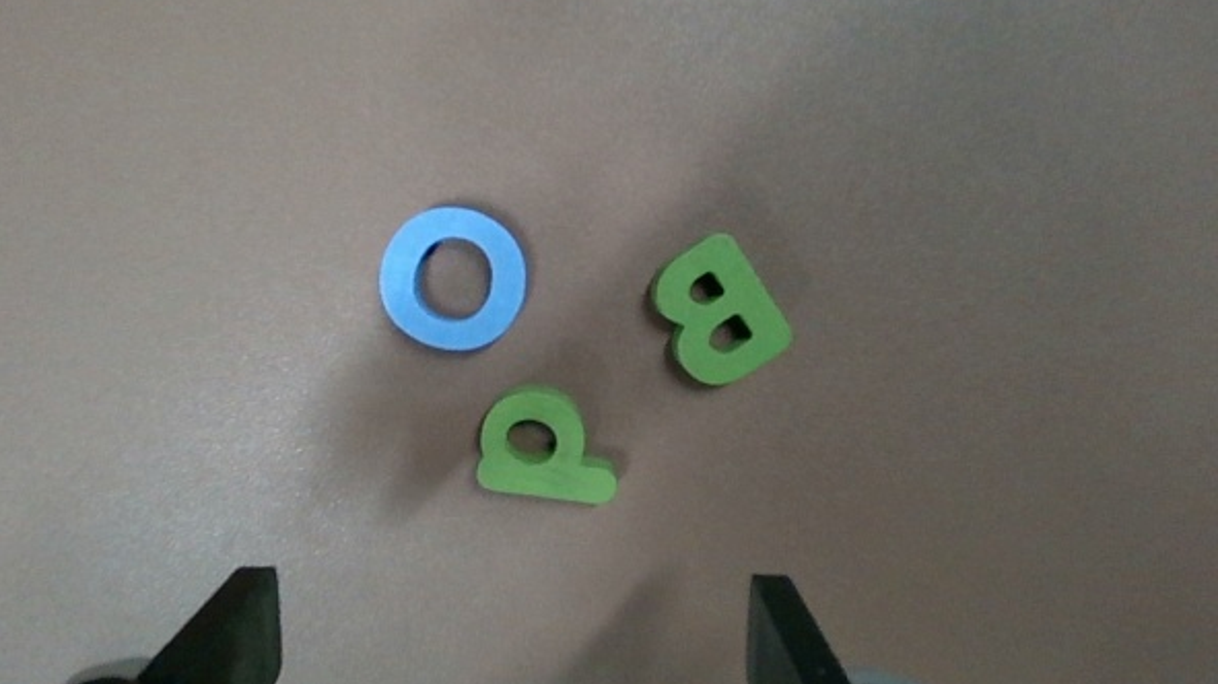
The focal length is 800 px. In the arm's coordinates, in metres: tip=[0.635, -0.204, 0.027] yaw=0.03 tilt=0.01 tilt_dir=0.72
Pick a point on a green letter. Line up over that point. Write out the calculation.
Green letter: pixel (734, 301)
Where the gripper would land: (521, 557)
Offset right in the image ≈ 0.050 m
Offset up in the image ≈ 0.062 m
Image right, in the arm's axes = (cos(yaw), sin(yaw)) = (cos(0.03), sin(0.03)) = (1.000, 0.030)
Image up, in the arm's axes = (-sin(yaw), cos(yaw)) = (-0.030, 1.000)
Move = offset right * image right + offset up * image up = 0.050 * (1.000, 0.030) + 0.062 * (-0.030, 1.000) = (0.048, 0.064) m
Target = tip + move = (0.635, -0.204) + (0.048, 0.064) = (0.683, -0.140) m
Distance to move = sqrt(0.048^2 + 0.064^2) = 0.080 m
Already lined up (within 0.02 m)? 0.080 >= 0.02, so no
